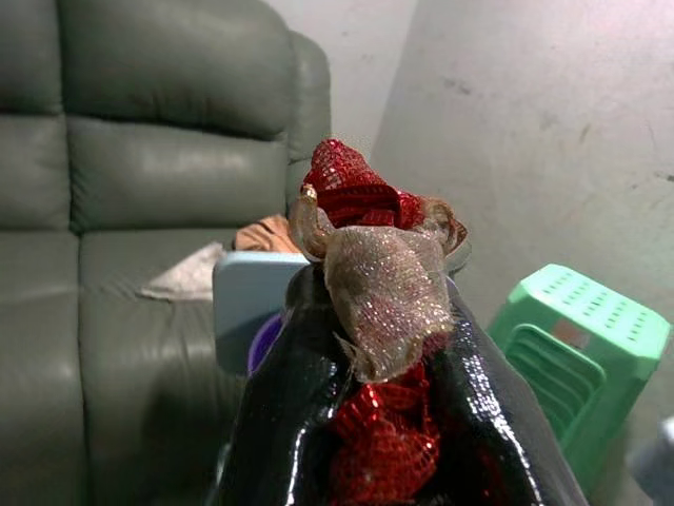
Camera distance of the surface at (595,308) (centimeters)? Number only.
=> 82.9
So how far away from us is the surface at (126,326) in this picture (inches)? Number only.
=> 26.5
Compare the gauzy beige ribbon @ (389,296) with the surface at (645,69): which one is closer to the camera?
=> gauzy beige ribbon @ (389,296)
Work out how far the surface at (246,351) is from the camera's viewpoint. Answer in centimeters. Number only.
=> 61.8
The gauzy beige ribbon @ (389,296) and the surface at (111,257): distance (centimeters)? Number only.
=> 90.0
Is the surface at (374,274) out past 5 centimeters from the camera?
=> Yes
